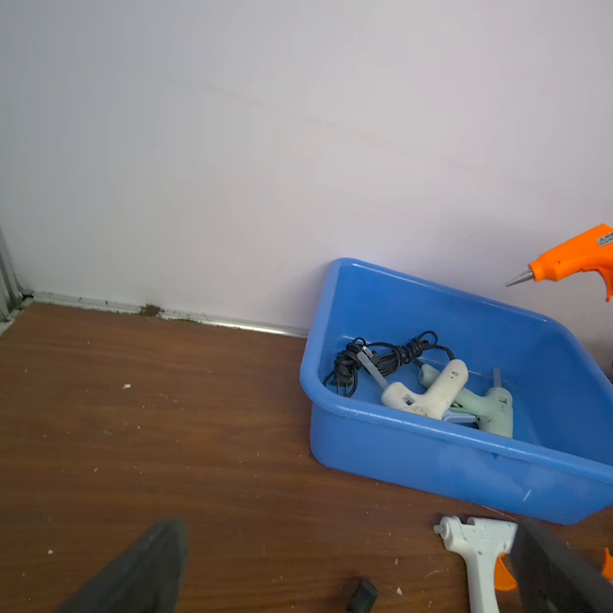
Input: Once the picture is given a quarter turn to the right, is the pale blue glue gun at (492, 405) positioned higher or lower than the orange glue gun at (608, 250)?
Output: higher
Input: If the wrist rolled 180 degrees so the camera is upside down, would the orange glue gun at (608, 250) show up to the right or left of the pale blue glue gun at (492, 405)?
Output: left
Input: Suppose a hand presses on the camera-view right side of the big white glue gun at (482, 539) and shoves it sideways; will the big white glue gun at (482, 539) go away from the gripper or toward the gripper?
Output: toward the gripper
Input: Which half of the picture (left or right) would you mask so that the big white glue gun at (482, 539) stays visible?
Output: left
